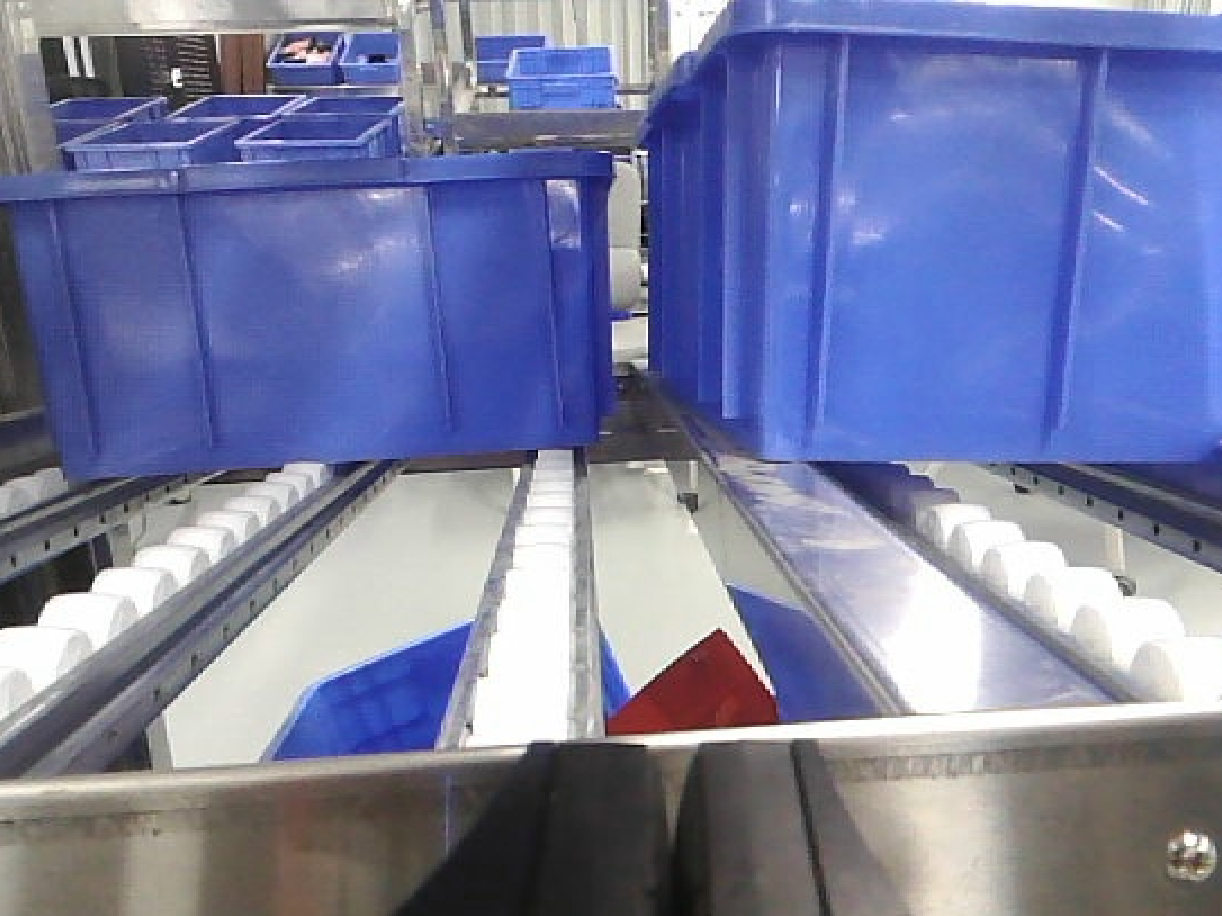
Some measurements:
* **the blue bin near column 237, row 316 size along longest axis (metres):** 0.30
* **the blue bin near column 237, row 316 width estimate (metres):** 0.15
